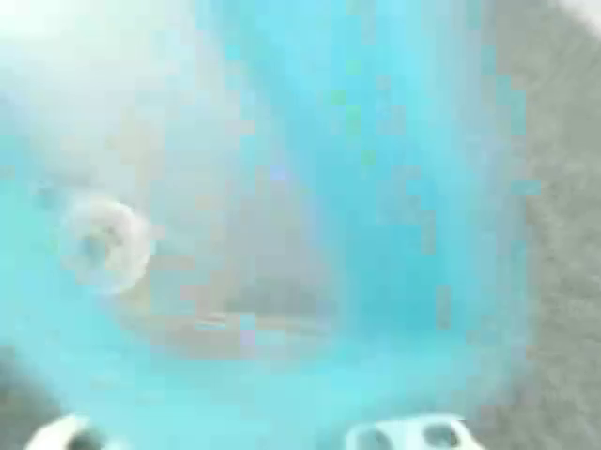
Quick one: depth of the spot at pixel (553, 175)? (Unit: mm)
290
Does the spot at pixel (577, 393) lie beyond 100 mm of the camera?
yes
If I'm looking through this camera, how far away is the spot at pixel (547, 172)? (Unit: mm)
289
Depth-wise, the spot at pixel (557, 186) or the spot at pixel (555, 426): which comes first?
spot at pixel (555, 426)
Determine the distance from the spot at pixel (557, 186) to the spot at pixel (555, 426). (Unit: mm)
151
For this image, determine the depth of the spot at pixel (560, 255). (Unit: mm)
272
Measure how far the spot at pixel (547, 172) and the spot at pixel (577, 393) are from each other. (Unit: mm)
140
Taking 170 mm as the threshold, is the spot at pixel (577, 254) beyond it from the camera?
yes
